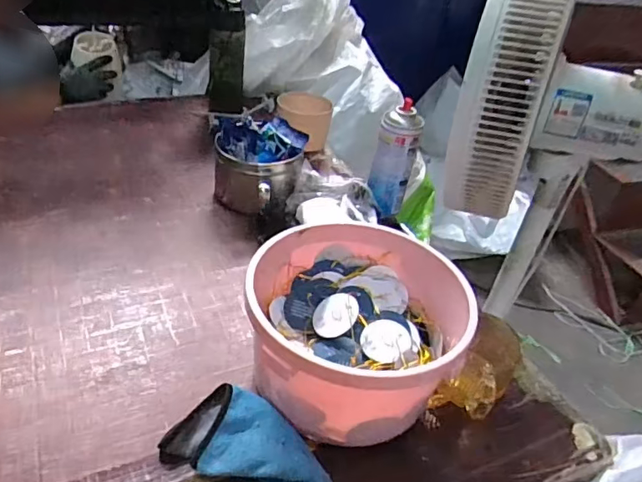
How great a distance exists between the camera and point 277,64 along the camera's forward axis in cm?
118.5

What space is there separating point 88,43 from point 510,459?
4.655 feet

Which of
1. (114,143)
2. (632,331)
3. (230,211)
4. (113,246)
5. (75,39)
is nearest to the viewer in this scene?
(113,246)

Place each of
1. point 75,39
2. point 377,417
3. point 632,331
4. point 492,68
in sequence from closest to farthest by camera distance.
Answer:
point 377,417
point 492,68
point 75,39
point 632,331

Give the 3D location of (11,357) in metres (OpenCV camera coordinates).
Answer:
(-0.334, 0.126, 0.569)

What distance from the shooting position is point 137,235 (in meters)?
0.766

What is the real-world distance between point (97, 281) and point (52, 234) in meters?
0.127

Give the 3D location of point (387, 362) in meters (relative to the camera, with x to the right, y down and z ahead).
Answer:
(0.068, 0.124, 0.549)

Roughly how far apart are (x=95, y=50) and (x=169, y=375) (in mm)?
1165

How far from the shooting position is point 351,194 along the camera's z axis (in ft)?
2.767

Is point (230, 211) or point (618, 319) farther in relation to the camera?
point (618, 319)

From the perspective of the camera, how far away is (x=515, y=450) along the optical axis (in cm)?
55.5

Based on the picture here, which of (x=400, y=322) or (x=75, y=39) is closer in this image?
(x=400, y=322)

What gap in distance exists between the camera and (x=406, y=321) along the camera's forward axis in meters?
0.590

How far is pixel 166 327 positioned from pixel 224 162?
30.0 cm

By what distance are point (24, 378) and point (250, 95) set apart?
2.670 feet

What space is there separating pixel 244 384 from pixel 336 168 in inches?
21.15

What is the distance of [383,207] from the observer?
864 millimetres

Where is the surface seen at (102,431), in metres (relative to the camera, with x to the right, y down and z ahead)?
(-0.214, 0.186, 0.516)

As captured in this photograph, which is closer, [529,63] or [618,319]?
[529,63]

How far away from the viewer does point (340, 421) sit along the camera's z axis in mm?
498

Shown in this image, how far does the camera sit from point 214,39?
3.312ft

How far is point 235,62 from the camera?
3.471 feet
